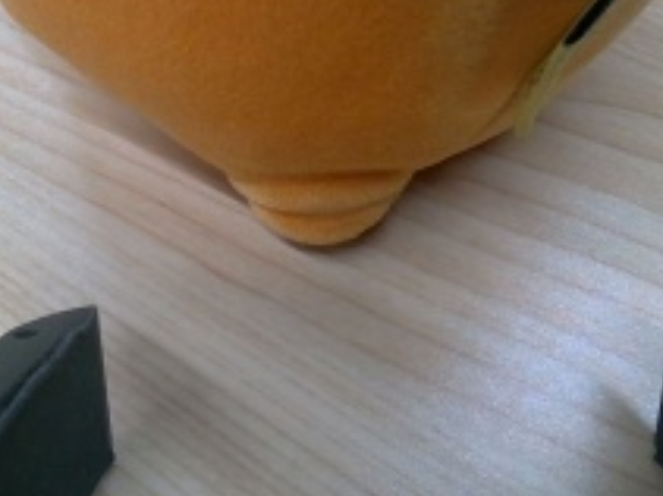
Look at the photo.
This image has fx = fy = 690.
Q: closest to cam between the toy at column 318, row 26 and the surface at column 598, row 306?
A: The toy at column 318, row 26.
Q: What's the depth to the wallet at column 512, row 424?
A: Not visible.
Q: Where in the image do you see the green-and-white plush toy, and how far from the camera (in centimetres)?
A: Not in this picture.
